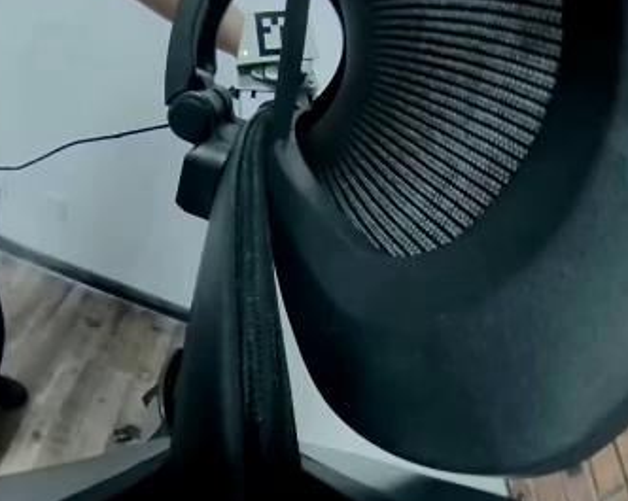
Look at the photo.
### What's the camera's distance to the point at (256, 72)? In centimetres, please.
Looks like 30.9cm.

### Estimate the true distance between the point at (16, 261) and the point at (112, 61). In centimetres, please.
99.1cm or so.

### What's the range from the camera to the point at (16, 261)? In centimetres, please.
85.3cm.

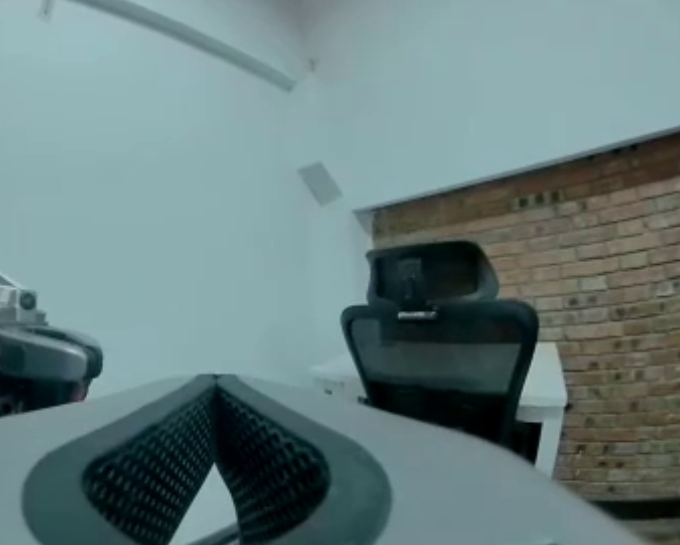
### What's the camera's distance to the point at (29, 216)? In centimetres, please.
Looks like 52.7cm.

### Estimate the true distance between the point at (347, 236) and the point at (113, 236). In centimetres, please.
115.7cm or so.

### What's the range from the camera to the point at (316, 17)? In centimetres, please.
162.7cm.

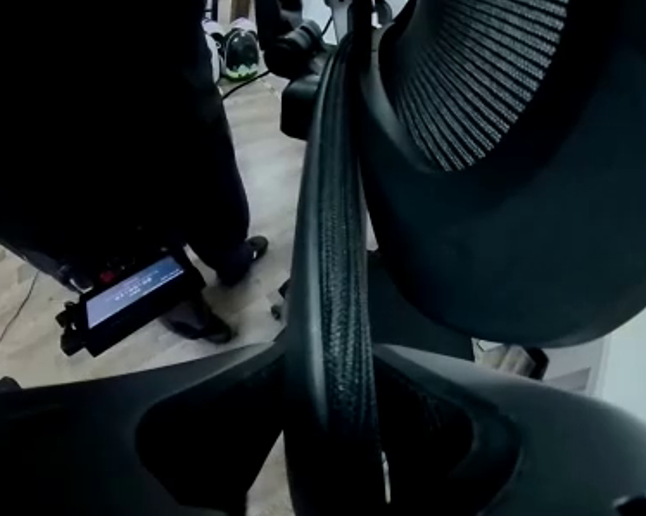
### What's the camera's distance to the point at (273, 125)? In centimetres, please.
Looks like 176.2cm.

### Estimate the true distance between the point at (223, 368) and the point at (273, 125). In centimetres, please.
199.1cm or so.

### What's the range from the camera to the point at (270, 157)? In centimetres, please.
157.8cm.

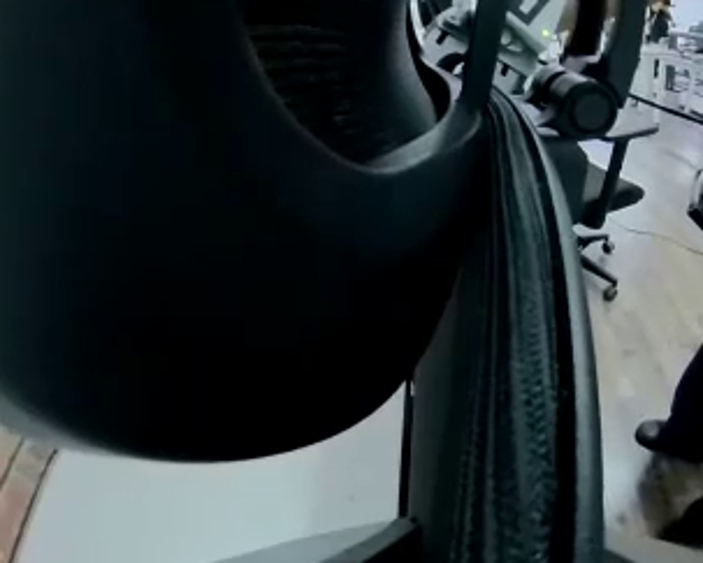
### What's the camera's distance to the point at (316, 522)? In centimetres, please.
Looks like 28.5cm.

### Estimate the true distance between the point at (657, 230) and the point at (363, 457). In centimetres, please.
218.2cm or so.

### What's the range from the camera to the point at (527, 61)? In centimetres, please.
30.5cm.

